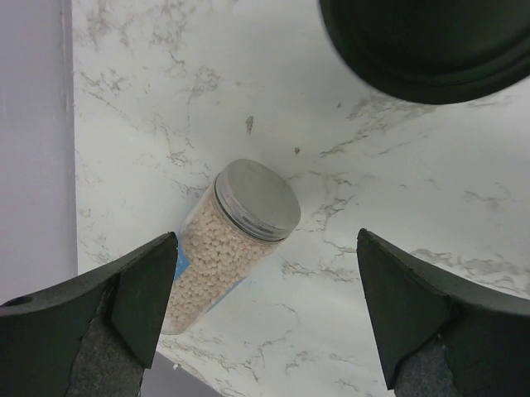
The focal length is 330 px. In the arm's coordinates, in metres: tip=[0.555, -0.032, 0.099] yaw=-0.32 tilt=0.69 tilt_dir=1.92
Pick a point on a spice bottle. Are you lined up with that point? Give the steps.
Spice bottle: pixel (247, 212)
Going straight down, the gripper lands at: (322, 189)
Gap right in the picture ~ -0.027 m
Gap up in the picture ~ -0.002 m
Picture right, in the arm's axes = (cos(yaw), sin(yaw)) = (cos(-0.32), sin(-0.32)) = (0.949, -0.315)
Picture up, in the arm's axes = (-sin(yaw), cos(yaw)) = (0.315, 0.949)
Move = gap right * picture right + gap up * picture up = -0.027 * (0.949, -0.315) + (-0.002) * (0.315, 0.949) = (-0.026, 0.007) m
New position = tip + move = (0.555, -0.032) + (-0.026, 0.007) = (0.529, -0.025) m
Length of the move = sqrt((-0.026)**2 + 0.007**2) = 0.027 m
Lined up (within 0.02 m)? 0.027 >= 0.02, so no
